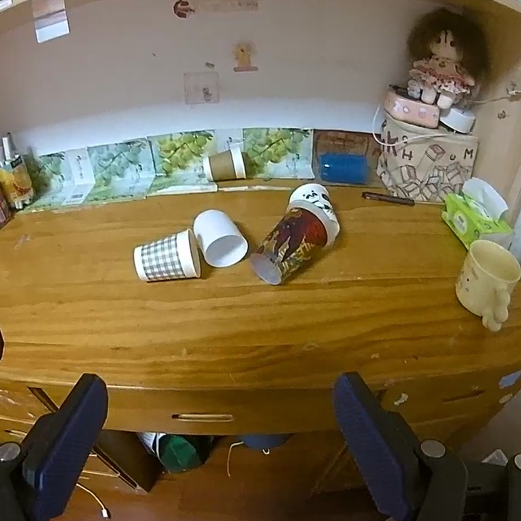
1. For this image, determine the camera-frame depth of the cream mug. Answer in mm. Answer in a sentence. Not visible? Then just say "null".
Measured from the camera, the cream mug is 378 millimetres away.
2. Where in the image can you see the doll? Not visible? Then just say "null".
column 441, row 78
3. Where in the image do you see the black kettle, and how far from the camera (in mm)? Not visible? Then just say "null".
null
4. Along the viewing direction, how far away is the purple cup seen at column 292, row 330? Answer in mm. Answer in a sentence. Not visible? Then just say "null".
null
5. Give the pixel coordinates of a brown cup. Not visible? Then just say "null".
column 225, row 164
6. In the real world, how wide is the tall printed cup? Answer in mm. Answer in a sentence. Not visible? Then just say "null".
The span of the tall printed cup from edge to edge is 70 millimetres.
